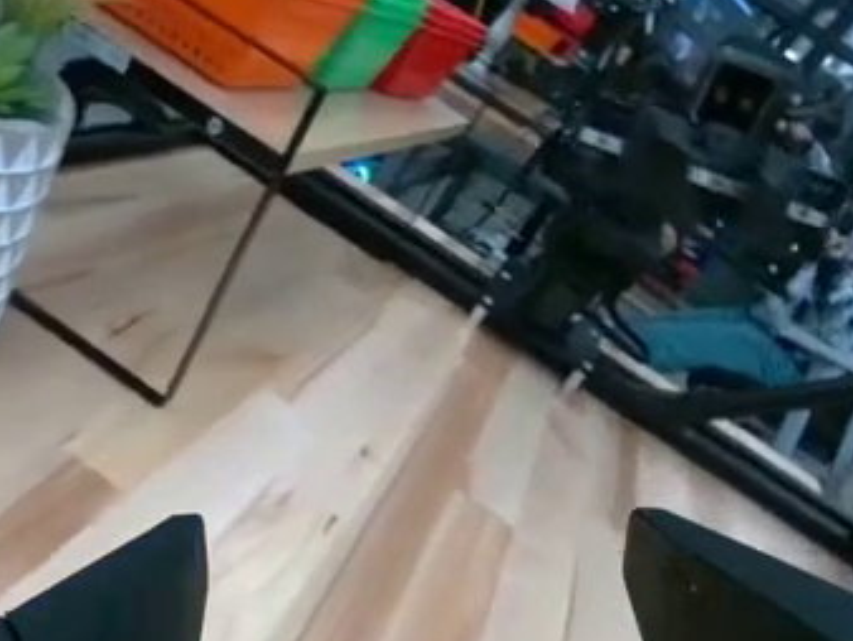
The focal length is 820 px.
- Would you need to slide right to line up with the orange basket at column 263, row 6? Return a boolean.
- False
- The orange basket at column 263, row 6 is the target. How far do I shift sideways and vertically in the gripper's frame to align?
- 46 mm to the left and 100 mm up.
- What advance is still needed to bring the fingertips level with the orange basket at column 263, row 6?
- Approximately 311 mm.
